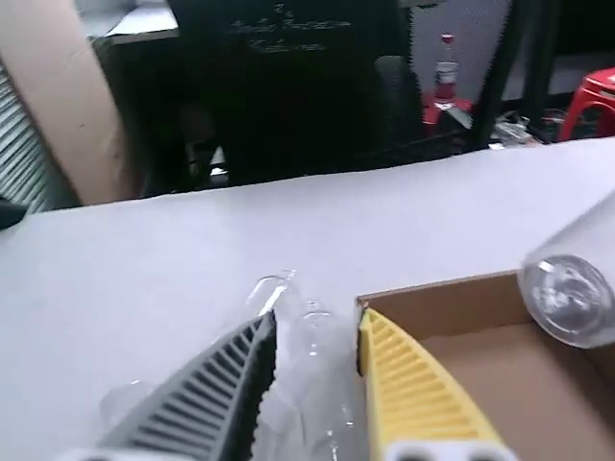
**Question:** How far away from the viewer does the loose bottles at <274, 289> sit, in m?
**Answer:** around 0.313 meters

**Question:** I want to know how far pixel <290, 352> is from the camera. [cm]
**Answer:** around 27.8 centimeters

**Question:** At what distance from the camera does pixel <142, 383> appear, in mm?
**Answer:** around 264 millimeters

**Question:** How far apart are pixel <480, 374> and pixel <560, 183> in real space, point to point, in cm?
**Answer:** around 22.0 centimeters

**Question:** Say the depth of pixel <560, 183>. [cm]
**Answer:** around 39.5 centimeters

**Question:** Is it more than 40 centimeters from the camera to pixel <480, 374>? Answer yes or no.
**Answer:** no

